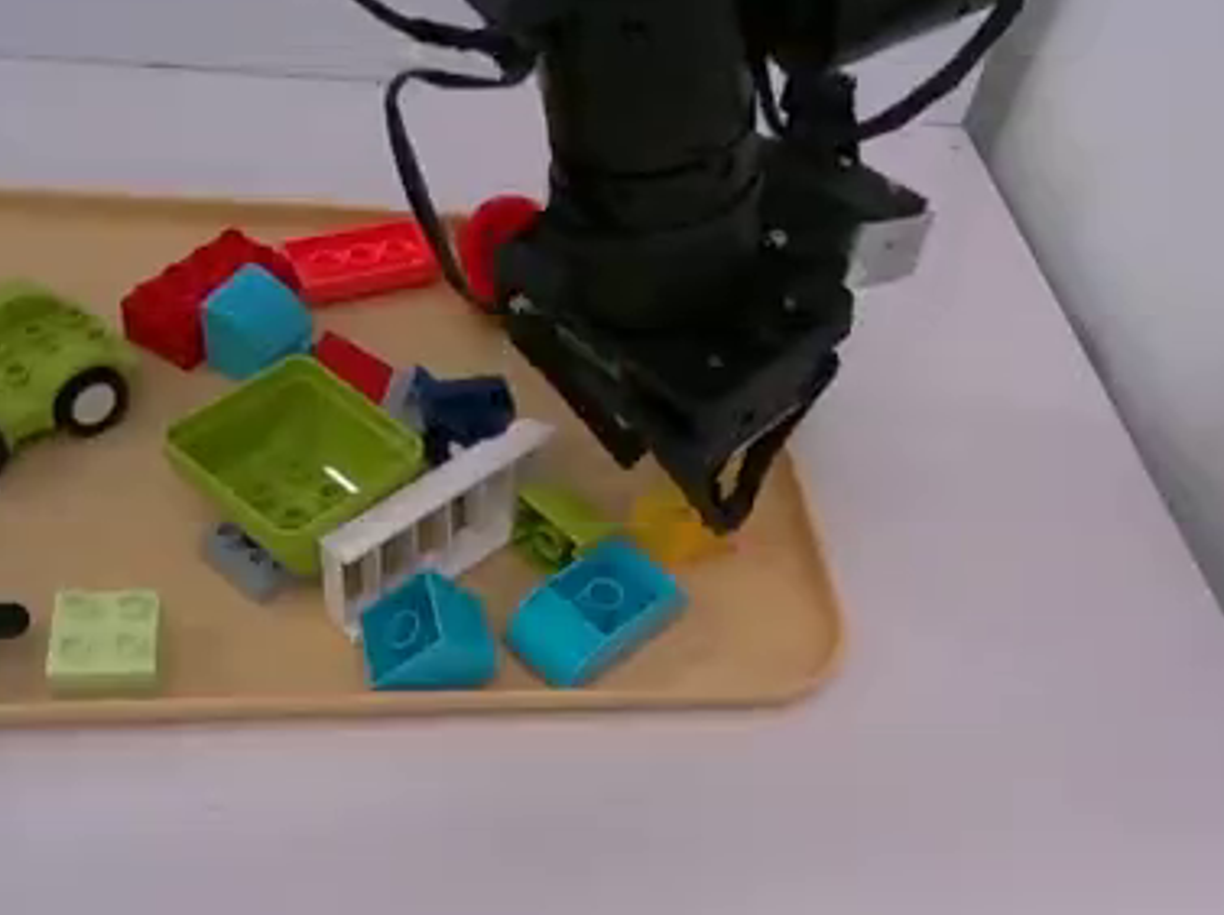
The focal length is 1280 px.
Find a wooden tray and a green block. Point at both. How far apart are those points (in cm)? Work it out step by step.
Wooden tray: pixel (89, 514), depth ≈ 44.8 cm
Green block: pixel (105, 634), depth ≈ 39.7 cm
Gap across the image ≈ 5.1 cm
Depth gap = 44.8 - 39.7 = 5.1 cm
Distance = √(gap across the image² + depth gap²) = √(5.1² + 5.1²) = 7.2 cm
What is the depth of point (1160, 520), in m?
0.56
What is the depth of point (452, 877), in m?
0.39
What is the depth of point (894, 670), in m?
0.48
